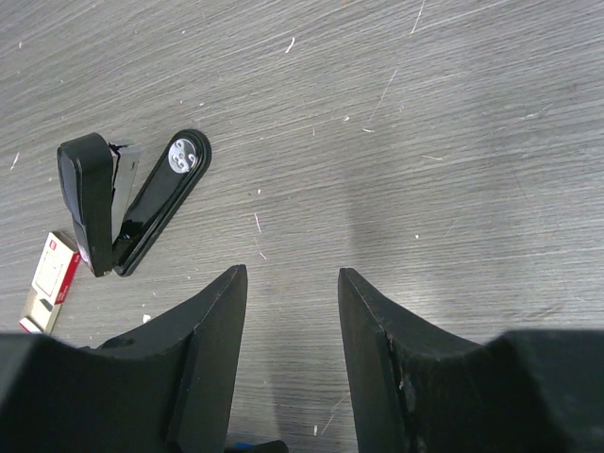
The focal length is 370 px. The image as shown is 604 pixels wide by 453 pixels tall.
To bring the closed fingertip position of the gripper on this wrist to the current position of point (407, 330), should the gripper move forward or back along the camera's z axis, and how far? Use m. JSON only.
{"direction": "back", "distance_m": 0.067}

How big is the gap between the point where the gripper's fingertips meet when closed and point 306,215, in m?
0.136

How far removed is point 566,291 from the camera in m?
0.221

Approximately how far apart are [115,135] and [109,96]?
0.037 m

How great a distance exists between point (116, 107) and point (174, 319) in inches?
12.72

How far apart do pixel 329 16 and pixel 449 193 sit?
15.2cm

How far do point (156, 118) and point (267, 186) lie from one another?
0.417 ft

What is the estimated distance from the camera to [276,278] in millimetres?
295

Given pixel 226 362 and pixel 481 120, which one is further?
pixel 481 120

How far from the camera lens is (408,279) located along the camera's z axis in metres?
0.256

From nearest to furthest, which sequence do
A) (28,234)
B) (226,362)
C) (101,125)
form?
(226,362)
(101,125)
(28,234)

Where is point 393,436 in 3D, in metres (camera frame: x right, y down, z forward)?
(0.019, 0.040, 0.072)

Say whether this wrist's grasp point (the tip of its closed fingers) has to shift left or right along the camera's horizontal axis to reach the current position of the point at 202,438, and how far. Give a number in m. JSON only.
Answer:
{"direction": "left", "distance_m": 0.019}

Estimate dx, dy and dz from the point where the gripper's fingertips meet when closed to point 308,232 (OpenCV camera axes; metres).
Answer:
(0.011, -0.016, 0.133)

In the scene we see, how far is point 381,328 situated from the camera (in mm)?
83

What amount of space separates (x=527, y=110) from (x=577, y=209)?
0.216 feet

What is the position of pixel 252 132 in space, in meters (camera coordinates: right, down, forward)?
(-0.035, -0.078, 0.294)

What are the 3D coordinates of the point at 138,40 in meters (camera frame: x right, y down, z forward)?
(-0.143, -0.172, 0.331)

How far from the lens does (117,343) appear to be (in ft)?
0.238

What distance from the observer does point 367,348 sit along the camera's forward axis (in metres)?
0.089

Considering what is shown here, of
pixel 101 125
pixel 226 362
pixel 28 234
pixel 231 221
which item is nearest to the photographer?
pixel 226 362

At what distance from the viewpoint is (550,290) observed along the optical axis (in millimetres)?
224

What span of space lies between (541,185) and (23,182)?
48.9 cm

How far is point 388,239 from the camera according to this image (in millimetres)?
260

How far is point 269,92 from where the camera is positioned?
28.5 cm

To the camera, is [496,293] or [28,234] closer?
[496,293]

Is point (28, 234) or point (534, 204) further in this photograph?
point (28, 234)
